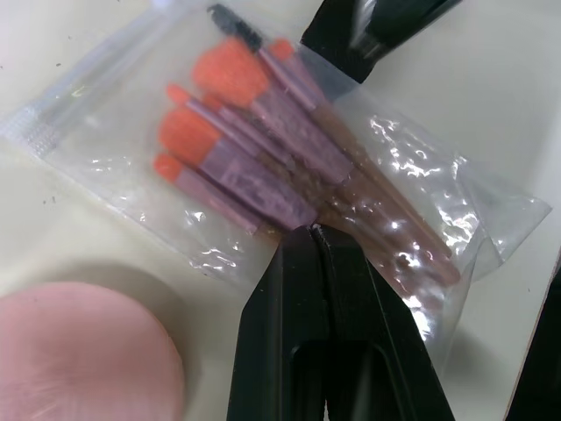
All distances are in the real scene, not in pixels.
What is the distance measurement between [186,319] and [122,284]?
21mm

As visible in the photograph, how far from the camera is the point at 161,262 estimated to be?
0.105m

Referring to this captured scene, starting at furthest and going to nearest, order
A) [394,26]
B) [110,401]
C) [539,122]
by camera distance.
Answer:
[539,122] > [110,401] > [394,26]

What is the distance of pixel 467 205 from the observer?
0.129 metres

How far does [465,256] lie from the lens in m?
0.123

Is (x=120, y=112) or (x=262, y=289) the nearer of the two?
(x=262, y=289)

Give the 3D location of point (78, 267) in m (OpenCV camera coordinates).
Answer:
(-0.058, 0.017, 0.101)

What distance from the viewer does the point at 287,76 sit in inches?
4.53

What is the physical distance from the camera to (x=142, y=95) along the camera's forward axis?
117 millimetres

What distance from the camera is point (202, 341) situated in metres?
0.101

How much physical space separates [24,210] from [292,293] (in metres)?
0.089

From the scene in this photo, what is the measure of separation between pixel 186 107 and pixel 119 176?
0.030 m

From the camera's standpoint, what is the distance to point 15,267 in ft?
0.322

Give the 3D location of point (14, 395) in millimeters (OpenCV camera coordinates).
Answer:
(-63, 45, 83)

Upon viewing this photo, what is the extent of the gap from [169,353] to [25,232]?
56 mm

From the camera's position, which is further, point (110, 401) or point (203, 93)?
point (203, 93)

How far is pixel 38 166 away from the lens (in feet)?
0.349

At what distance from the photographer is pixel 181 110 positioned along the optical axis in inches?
4.38

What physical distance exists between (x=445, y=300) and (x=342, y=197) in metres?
0.050

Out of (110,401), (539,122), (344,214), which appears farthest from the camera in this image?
(539,122)

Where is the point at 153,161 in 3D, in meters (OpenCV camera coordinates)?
(-0.039, -0.015, 0.111)

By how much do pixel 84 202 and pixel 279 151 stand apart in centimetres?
6.2

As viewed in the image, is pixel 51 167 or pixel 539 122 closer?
pixel 51 167
